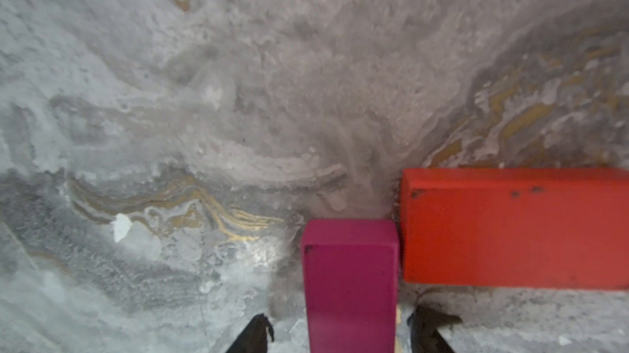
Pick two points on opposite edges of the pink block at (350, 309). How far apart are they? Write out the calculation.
True size ≈ 2.7 cm
Endpoints: (306, 309), (395, 310)
Apparent size = √((395 − 306)² + (310 − 309)²) = 89 px
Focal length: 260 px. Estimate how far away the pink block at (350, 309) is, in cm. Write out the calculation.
Depth = focal length × true size / apparent size = 260 × 2.7 / 89 = 7.9 cm
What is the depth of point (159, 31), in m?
0.07
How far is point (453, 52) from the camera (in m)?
0.07
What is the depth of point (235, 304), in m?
0.10
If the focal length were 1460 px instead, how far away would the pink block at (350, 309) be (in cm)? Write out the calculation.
Depth = focal length × true size / apparent size = 1460 × 2.7 / 89 = 44.3 cm
